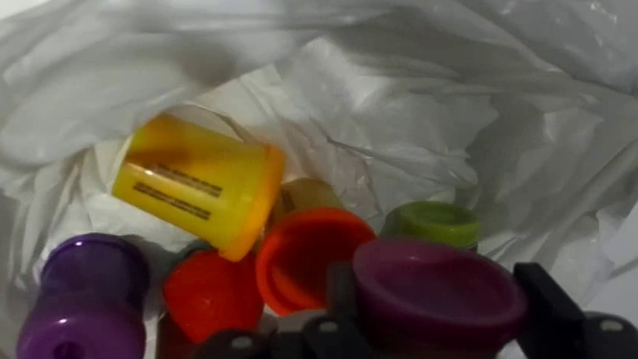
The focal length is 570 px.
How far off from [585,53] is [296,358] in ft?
0.459

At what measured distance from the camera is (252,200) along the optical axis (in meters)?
0.207

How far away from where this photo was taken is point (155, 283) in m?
0.266

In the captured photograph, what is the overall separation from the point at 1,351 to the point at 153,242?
73 mm

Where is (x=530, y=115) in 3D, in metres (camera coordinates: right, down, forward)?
(0.087, -0.026, 0.233)

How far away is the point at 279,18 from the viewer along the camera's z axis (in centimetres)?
17.5

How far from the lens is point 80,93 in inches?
7.38

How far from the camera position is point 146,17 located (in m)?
0.179

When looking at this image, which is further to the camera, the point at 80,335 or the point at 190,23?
the point at 80,335

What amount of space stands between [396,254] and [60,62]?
121mm

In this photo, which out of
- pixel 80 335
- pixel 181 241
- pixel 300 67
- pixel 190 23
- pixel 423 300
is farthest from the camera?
pixel 181 241

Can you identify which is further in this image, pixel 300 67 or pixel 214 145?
pixel 300 67

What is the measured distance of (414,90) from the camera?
0.250 m

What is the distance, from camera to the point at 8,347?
220 millimetres

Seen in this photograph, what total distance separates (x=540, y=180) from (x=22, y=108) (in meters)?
0.198

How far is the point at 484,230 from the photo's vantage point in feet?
0.849

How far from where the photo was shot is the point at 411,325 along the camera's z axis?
0.451 feet

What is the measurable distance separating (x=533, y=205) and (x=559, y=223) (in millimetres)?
15

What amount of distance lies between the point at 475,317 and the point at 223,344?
0.064 metres

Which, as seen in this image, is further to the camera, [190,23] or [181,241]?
[181,241]

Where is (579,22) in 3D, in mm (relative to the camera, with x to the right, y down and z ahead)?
(86, -52, 189)

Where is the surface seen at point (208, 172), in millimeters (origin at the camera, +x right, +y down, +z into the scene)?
(-40, -2, 207)

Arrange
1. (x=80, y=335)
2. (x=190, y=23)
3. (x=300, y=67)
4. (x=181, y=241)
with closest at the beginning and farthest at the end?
(x=190, y=23) → (x=80, y=335) → (x=300, y=67) → (x=181, y=241)
